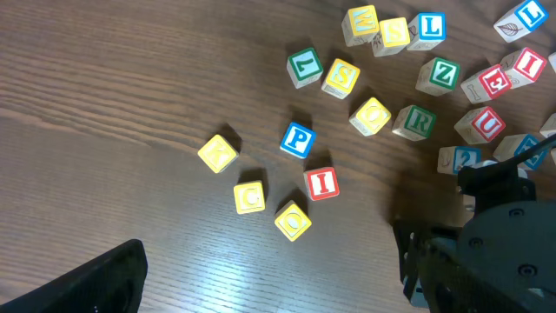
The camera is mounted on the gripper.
1. With a dark bar growing down from the image's top, would the yellow block located at (248, 191) stay uncovered longer than the blue letter located at (300, 136)?
yes
2. With image rows numbered from the top starting at zero, is the row number of the blue letter located at (300, 136) smaller than that of the yellow block located at (248, 191)?
yes
